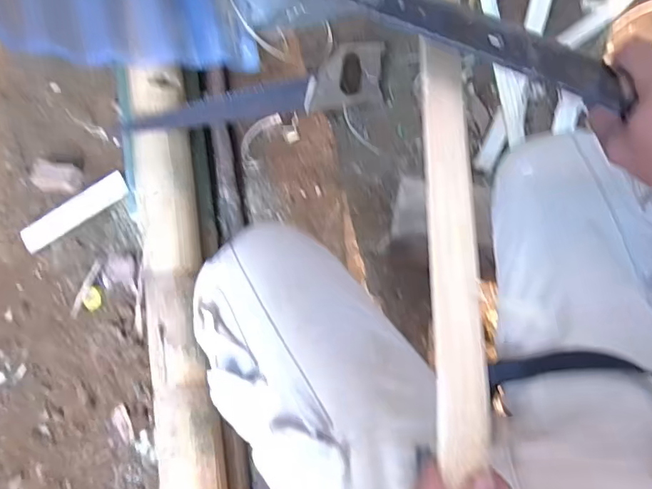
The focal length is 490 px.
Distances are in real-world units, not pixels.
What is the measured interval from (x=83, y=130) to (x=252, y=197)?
27.6 centimetres

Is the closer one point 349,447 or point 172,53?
point 349,447

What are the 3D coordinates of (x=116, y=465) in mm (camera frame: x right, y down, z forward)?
(-283, 299, 665)

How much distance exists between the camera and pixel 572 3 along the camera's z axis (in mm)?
727

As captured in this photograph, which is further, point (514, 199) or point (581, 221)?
point (514, 199)

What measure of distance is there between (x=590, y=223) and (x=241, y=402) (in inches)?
13.74

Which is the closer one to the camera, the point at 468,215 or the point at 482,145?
the point at 468,215

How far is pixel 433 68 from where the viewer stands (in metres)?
0.332

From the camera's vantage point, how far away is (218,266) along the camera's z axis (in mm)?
484

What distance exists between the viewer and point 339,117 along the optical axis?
78.8 centimetres

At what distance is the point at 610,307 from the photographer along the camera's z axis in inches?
15.77

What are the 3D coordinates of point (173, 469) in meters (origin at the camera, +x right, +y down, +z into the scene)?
(-0.193, 0.284, 0.623)

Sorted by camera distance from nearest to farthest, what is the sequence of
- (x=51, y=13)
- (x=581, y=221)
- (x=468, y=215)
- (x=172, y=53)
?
1. (x=468, y=215)
2. (x=581, y=221)
3. (x=51, y=13)
4. (x=172, y=53)

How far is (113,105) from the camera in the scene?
74.6cm

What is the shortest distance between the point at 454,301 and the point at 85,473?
62.4 centimetres

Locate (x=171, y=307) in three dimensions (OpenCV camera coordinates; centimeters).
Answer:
(-20.7, 8.5, 66.1)

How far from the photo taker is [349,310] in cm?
46.4

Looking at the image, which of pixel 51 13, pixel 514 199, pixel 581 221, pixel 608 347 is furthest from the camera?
pixel 51 13

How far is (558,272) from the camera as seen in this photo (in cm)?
43.7

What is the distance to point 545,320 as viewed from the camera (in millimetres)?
436

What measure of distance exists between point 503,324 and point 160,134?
1.678ft

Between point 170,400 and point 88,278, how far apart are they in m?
0.222

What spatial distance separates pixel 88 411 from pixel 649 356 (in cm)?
66.9
